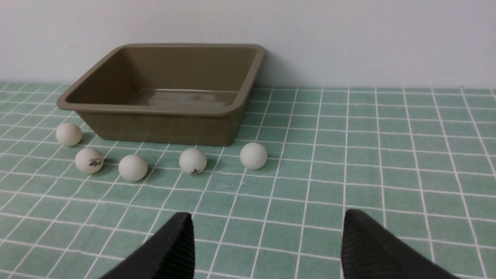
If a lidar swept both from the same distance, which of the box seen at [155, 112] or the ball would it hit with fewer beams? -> The ball
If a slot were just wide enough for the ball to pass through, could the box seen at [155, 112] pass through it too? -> No
